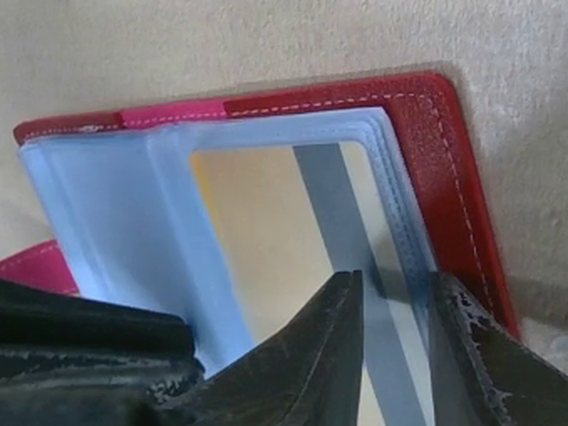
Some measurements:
**Question:** Tell me whether the surface at (5, 354) is closer to the camera than the surface at (562, 131). Write 1 for yes and 0 for no.
**Answer:** 0

**Question:** What is the depth value of the surface at (185, 183) (millimetres)?
**Answer:** 192

**Question:** I want to know how far the surface at (319, 114) is from the camera. (Unit: millimetres)
**Answer:** 151

**Question:** Is the surface at (15, 205) or is the surface at (319, 378) the farther one from the camera?
**Answer:** surface at (15, 205)

